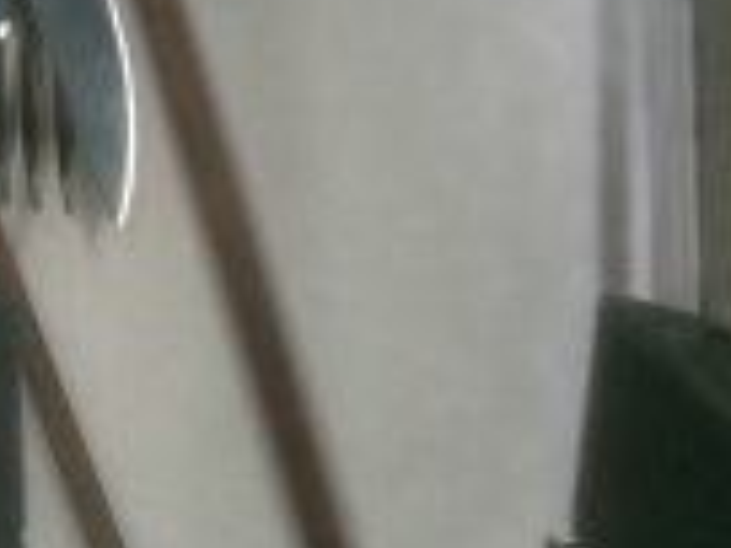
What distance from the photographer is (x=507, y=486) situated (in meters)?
0.24

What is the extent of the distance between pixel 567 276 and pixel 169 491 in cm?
9.7

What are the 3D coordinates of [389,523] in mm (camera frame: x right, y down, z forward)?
(4, 48, 224)

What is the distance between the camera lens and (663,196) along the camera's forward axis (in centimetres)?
26.8

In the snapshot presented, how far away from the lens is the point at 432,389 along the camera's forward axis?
0.766 ft

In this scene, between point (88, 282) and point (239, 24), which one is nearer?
point (88, 282)

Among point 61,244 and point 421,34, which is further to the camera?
point 421,34

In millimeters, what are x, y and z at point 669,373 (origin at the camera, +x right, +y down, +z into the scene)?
(21, 7, 84)

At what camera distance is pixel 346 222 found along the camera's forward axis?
0.762ft

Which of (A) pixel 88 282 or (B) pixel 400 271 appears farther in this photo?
(B) pixel 400 271

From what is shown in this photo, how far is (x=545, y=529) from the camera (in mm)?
239

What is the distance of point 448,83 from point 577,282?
0.05 meters

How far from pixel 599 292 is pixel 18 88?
0.13 meters

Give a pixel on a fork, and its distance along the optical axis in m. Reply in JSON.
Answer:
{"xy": [8, 83], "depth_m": 0.206}

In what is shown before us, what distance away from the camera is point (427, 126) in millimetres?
245

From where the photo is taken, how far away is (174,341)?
212mm

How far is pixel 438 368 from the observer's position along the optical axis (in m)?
0.23
